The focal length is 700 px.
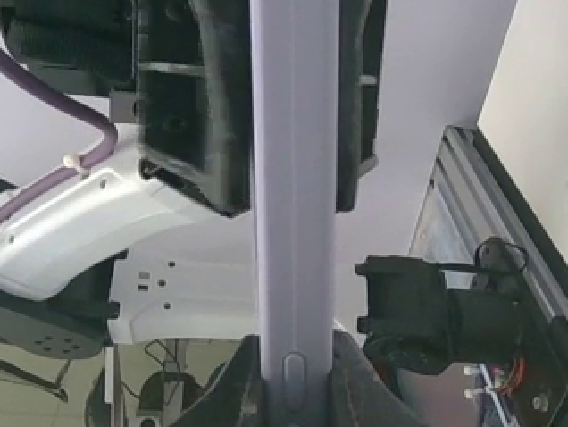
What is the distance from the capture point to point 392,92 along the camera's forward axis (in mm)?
804

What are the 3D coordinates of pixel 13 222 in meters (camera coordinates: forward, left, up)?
(0.427, 0.163, -0.006)

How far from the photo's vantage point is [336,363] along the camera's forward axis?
117mm

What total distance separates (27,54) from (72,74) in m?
0.02

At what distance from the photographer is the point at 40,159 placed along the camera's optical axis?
82.9 centimetres

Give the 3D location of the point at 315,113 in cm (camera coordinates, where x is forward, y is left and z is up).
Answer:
(9.8, -0.4, 1.4)

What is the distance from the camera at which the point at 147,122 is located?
7.40 inches

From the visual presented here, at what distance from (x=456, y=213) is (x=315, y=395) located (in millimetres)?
682

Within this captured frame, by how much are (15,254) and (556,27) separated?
463 millimetres

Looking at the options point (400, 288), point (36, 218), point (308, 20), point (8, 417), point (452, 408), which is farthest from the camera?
point (8, 417)

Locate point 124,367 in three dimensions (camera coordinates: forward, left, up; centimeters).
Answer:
(90.3, 20.8, -20.1)

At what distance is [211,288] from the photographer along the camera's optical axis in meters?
0.51

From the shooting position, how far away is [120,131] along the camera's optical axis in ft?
1.24

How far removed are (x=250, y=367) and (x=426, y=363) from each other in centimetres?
44.5

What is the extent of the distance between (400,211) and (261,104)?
2.657 ft

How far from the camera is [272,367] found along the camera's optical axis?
0.365ft

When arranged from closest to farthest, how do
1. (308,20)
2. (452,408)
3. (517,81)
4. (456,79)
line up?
1. (308,20)
2. (517,81)
3. (452,408)
4. (456,79)

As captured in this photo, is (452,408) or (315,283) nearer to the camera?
(315,283)

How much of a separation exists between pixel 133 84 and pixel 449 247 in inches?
21.18

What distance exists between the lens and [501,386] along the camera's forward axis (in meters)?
0.59

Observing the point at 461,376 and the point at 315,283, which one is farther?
the point at 461,376

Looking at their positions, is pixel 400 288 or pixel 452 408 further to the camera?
pixel 452 408

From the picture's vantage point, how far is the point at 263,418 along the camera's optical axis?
0.10 metres
